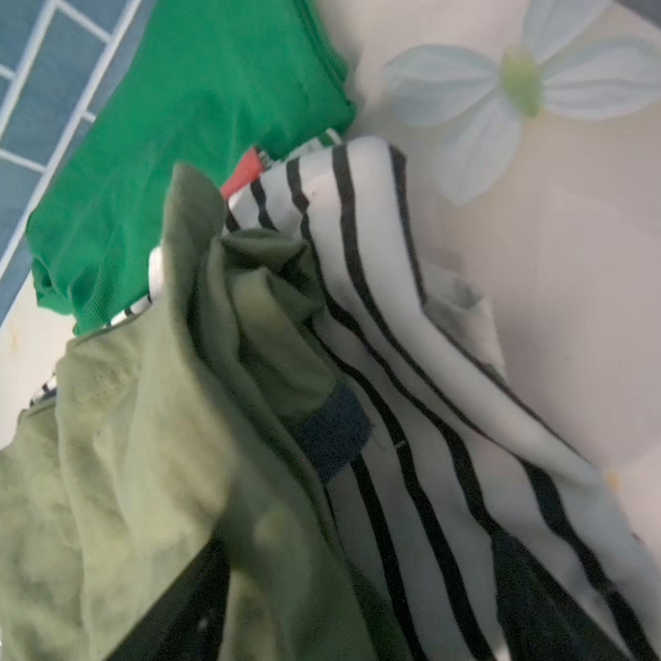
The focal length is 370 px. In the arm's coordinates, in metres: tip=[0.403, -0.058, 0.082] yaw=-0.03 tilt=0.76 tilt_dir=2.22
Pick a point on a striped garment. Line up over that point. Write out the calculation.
Striped garment: at (469, 503)
Where the gripper would land: (444, 486)
Error right in the image ≈ 0.022 m
Error up in the image ≈ 0.009 m, ignoring height (the point only appears below the landing spot because of the viewpoint)
Image right, in the arm's axes = (cos(yaw), sin(yaw)) = (cos(-0.03), sin(-0.03)) = (1.000, -0.030)
Image up, in the arm's axes = (-sin(yaw), cos(yaw)) = (0.030, 1.000)
Move = error right × image right + error up × image up = 0.022 × (1.000, -0.030) + 0.009 × (0.030, 1.000) = (0.022, 0.008) m
New position = tip + move = (0.403, -0.058) + (0.022, 0.008) = (0.425, -0.050) m
Length of the move = √(0.022² + 0.008²) = 0.023 m
Lined up before the move (within 0.02 m)? 0.023 ≥ 0.02, so no
